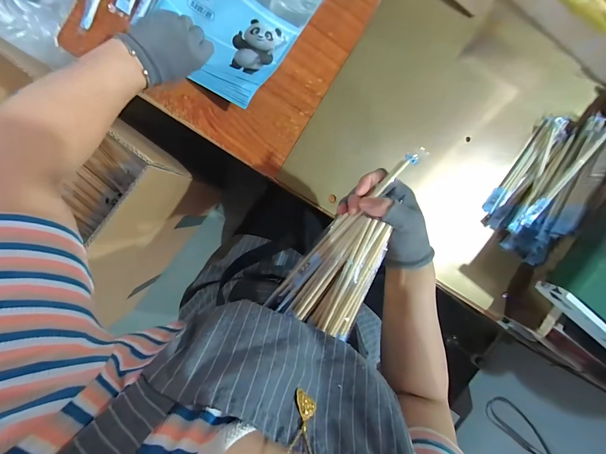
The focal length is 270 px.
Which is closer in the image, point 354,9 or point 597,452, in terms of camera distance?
point 354,9

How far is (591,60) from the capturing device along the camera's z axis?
18.98 inches

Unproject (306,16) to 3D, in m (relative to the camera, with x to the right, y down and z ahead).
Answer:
(0.005, -0.328, 0.414)

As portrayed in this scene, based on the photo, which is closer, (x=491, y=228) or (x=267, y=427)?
(x=267, y=427)

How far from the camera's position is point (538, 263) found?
0.507m

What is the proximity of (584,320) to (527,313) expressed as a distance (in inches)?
2.94

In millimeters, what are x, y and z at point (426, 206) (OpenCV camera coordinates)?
(295, -50, 632)

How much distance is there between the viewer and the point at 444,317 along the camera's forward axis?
3.540 feet

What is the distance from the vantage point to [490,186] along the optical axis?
0.508 m

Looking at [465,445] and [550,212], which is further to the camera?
[465,445]

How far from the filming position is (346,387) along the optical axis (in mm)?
260

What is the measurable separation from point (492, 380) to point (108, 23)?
1.360 m

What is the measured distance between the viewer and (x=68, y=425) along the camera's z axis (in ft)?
0.446

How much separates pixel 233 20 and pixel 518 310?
2.376ft

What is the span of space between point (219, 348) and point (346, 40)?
489 mm

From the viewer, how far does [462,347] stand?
1084 millimetres

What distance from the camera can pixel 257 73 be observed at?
1.346 feet

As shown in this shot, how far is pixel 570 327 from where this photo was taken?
1.683ft

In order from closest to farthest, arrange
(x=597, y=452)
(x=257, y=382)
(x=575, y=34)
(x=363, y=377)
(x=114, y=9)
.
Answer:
1. (x=257, y=382)
2. (x=363, y=377)
3. (x=114, y=9)
4. (x=575, y=34)
5. (x=597, y=452)

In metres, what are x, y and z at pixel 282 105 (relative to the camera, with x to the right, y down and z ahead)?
(-0.035, -0.203, 0.443)

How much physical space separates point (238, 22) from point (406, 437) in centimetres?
57.0

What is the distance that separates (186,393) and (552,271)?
2.024ft

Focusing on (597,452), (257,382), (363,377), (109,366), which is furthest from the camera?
(597,452)
